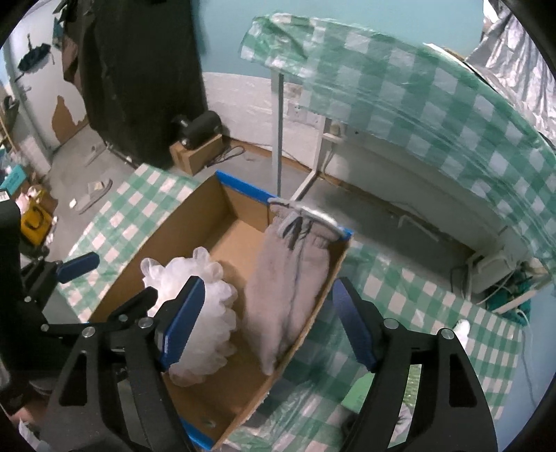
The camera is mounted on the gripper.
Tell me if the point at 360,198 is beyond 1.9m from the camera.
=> No
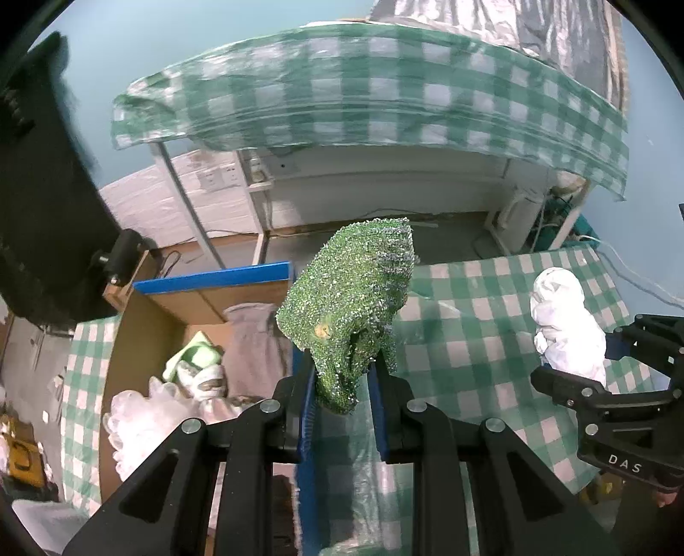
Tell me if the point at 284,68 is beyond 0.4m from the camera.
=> No
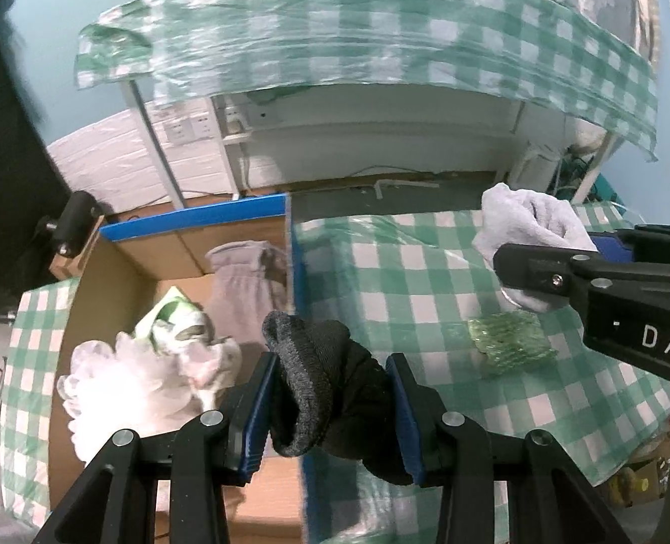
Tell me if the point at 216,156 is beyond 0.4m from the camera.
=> Yes
